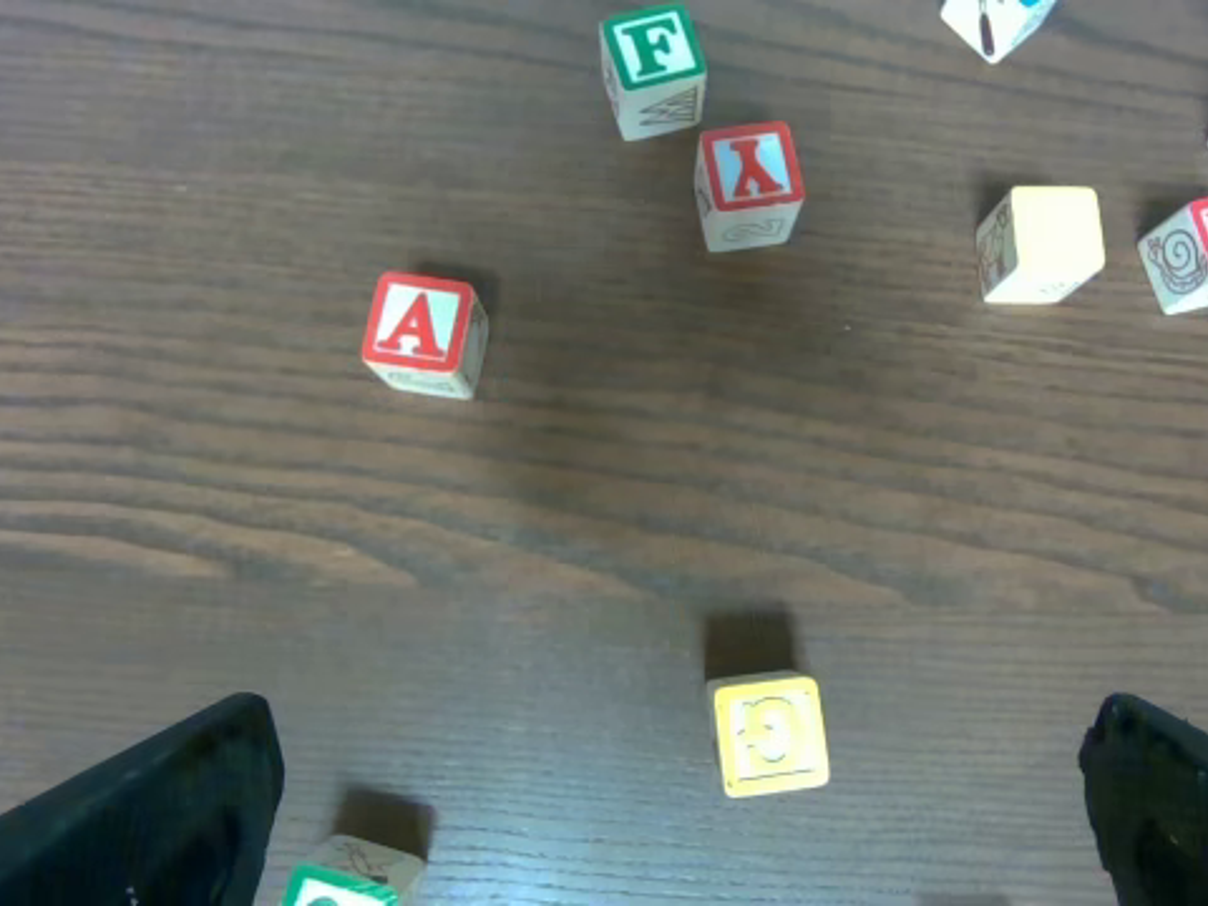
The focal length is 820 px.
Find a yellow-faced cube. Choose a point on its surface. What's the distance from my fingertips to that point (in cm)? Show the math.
Where the fingertips would meet: pixel (666, 743), depth: about 9.5 cm
Yellow-faced cube: pixel (766, 705), depth: about 23.2 cm
Ahead = object depth - fingertip depth = 23.2 - 9.5 = 13.7 cm
Right of the fingertips: about 2.7 cm
Down from the fingertips: about 3.8 cm
Total distance = sqrt(ahead^2 + right^2 + down^2) = sqrt(13.7^2 + 2.7^2 + 3.8^2) = 14.5 cm
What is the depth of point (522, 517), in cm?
27.0
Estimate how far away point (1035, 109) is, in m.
0.311
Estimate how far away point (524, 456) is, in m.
0.274
